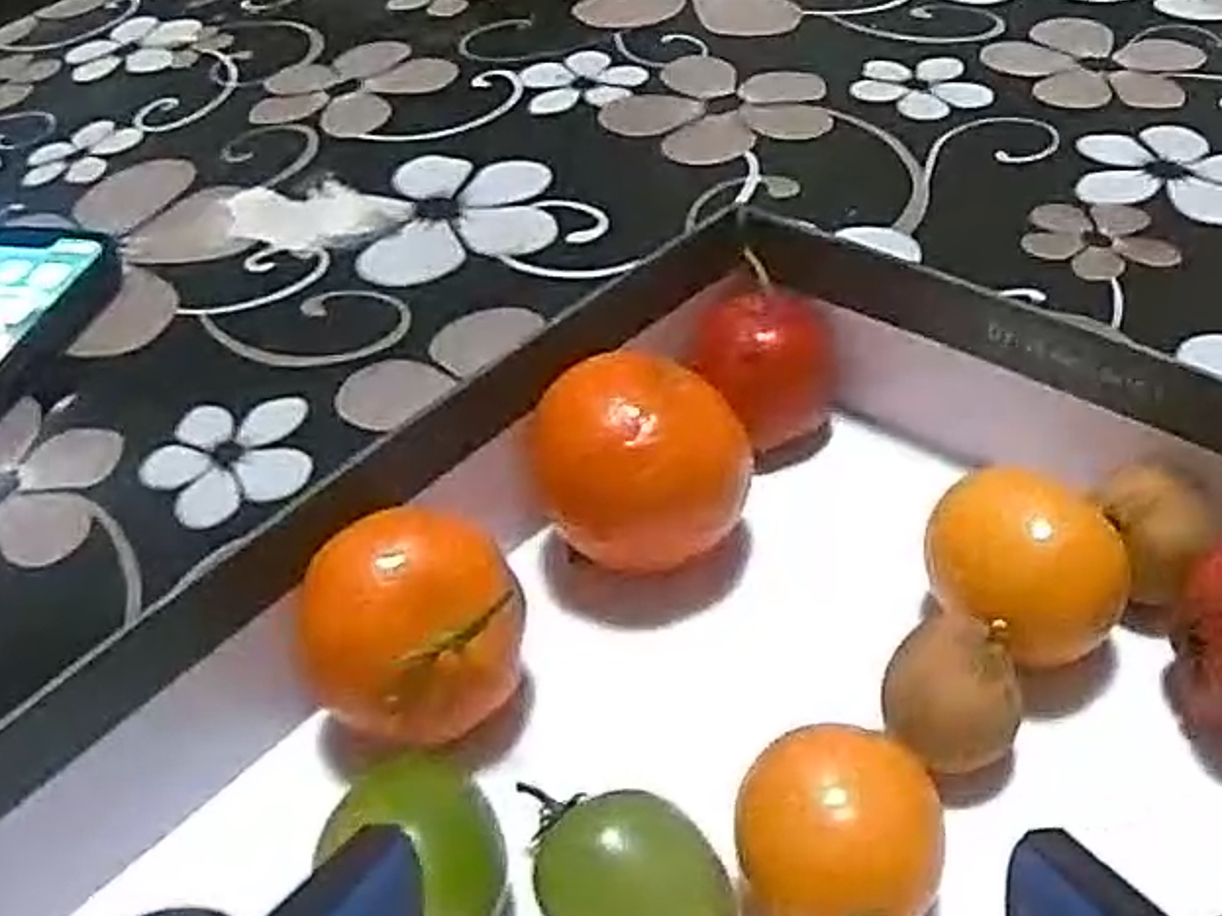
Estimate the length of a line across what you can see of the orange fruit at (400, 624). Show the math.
True size ≈ 3.7 cm
Endpoints: (299, 618), (522, 632)
Size in pixels = sqrt((522 - 299)^2 + (632 - 618)^2) = 223 px
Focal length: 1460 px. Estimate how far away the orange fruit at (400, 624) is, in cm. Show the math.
Distance from the camera = focal length * true size / size in pixels = 1460 * 3.7 / 223 = 24.2 cm
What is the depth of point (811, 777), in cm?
20.5
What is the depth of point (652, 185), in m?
0.400
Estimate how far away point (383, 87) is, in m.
0.468
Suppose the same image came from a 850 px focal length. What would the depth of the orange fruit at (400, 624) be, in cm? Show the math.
Distance from the camera = focal length * true size / size in pixels = 850 * 3.7 / 223 = 14.1 cm
